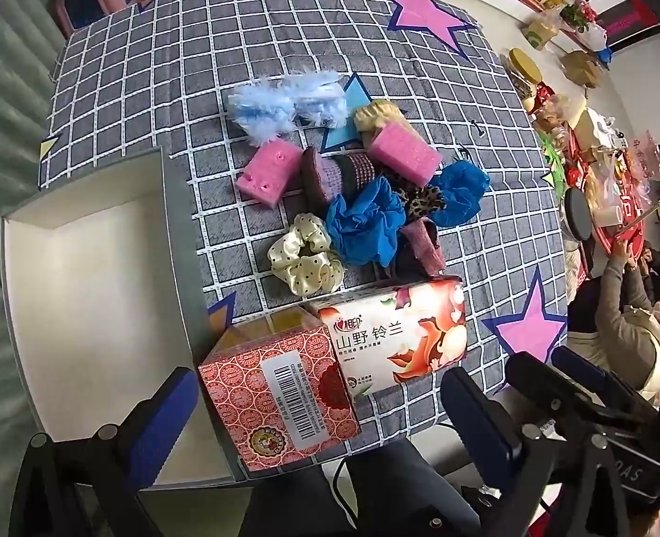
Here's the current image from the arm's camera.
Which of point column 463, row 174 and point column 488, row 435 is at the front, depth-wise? It looks like point column 488, row 435 is nearer.
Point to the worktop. column 138, row 84
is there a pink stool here no
